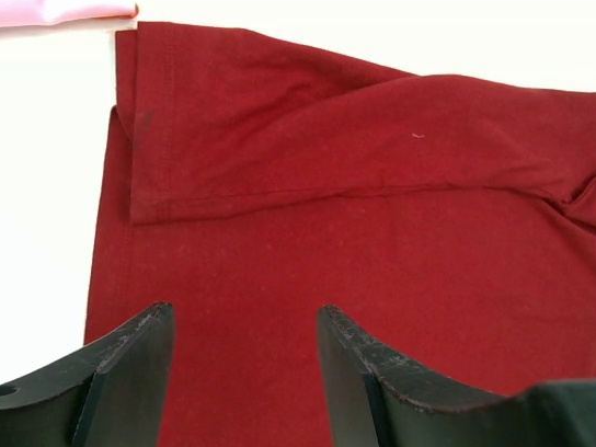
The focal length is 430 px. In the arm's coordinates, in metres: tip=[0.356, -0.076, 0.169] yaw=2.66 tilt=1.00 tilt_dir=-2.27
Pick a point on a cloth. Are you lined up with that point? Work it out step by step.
Cloth: at (285, 179)
Where the gripper would land if lowered vertically: (182, 301)
Gap right in the picture: about 0.070 m
Gap up in the picture: about 0.088 m
Picture right, in the arm's axes = (cos(yaw), sin(yaw)) = (cos(2.66), sin(2.66)) = (-0.886, 0.463)
Picture up, in the arm's axes = (-sin(yaw), cos(yaw)) = (-0.463, -0.886)
Move = gap right * picture right + gap up * picture up = 0.070 * (-0.886, 0.463) + 0.088 * (-0.463, -0.886) = (-0.103, -0.046) m
Target = tip + move = (0.356, -0.076) + (-0.103, -0.046) = (0.253, -0.122) m
Distance to move = sqrt((-0.103)^2 + (-0.046)^2) = 0.113 m
Lined up (within 0.02 m)? 0.113 >= 0.02, so no
